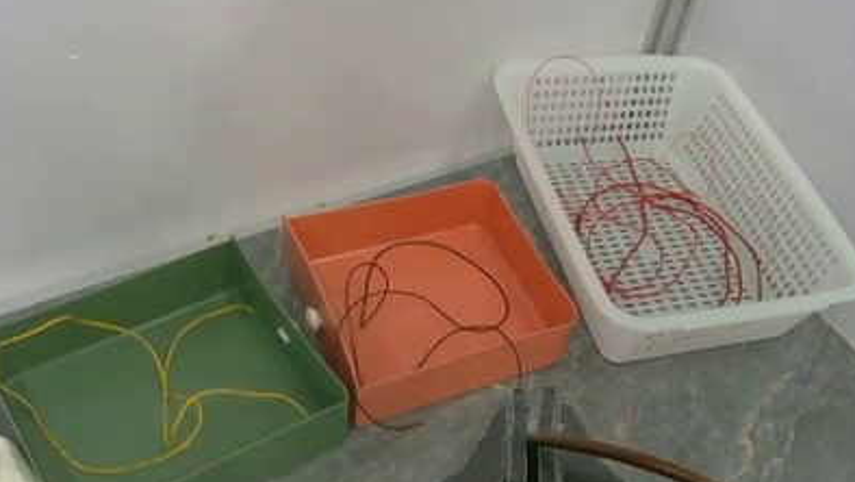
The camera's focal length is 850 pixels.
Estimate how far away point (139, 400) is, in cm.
64.6
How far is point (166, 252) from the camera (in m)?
0.762
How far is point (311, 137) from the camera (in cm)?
77.5
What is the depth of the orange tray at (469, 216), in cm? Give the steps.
Real span: about 20.9 cm
Edges: (313, 327), (538, 252)
Span in pixels = sqrt((538 - 313)^2 + (327 - 252)^2) = 237 px
Distance = focal length * real span / span in pixels = 850 * 20.9 / 237 = 75.0 cm
